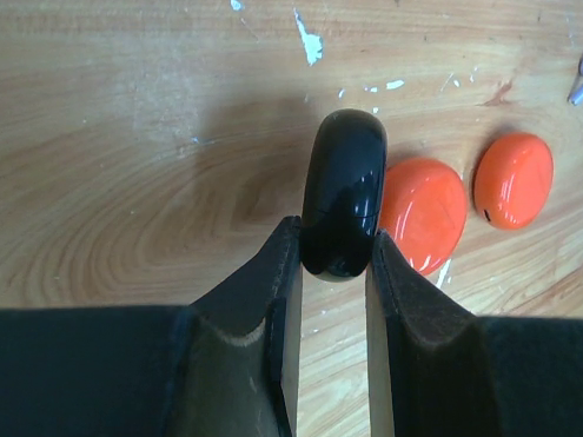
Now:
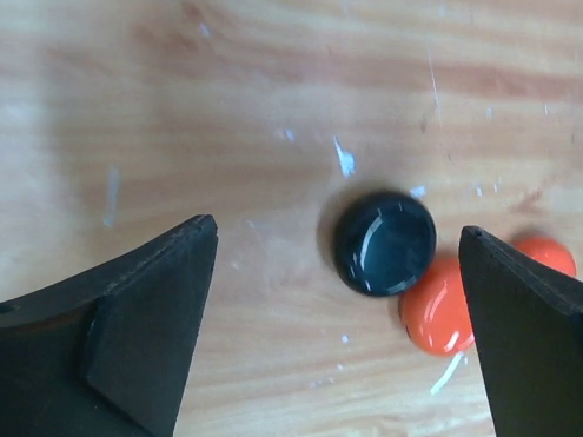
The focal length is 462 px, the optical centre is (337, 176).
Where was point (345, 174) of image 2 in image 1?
[312, 65]
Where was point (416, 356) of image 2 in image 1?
hidden
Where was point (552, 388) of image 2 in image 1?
on the gripper
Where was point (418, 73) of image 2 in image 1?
out of view
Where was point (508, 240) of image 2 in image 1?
[484, 139]
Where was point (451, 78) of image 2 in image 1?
out of view
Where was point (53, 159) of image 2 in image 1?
out of view
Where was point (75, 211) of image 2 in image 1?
out of view
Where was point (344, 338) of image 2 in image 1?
hidden
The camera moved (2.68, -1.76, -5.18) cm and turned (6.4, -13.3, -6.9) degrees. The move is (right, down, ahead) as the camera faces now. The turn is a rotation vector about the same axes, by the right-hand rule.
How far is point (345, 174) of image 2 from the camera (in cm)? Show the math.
In image 1: (312, 65)
Lens distortion: small
Corrected for the turn = (312, 65) rotated by (-6.4, 13.3, 6.9) degrees = (430, 121)
Parallax in x = 430 - 345 = 85 px
Pixels from centre = 430 - 337 = 93 px
Depth = (focal length × move right - pixels from centre × move ahead) / parallax = (462 × 2.68 - 93 × (-5.18)) / 85 = (1238.16 - (-481.74)) / 85 = 1719.9 / 85 = 20.2 cm
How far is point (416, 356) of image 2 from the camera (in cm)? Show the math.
In image 1: hidden, so can't triangulate
Estimated depth ≈ 24.1 cm
